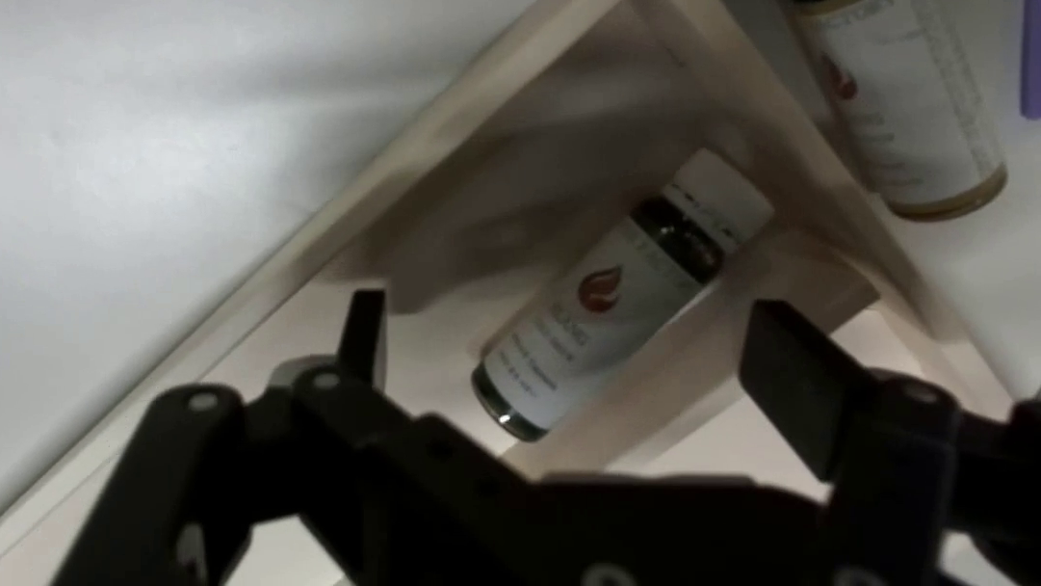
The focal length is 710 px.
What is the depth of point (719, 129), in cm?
16.5
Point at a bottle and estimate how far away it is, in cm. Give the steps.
Location: (649, 266)
Endpoints: (494, 418), (742, 176)
Size in the image = sqrt((742 - 494)^2 + (418 - 176)^2) = 347 px
Real size: about 7.9 cm
Distance from the camera = focal length * real size / size in the image = 710 * 7.9 / 347 = 16.2 cm
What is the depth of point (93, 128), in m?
0.160
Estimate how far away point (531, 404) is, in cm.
16.6
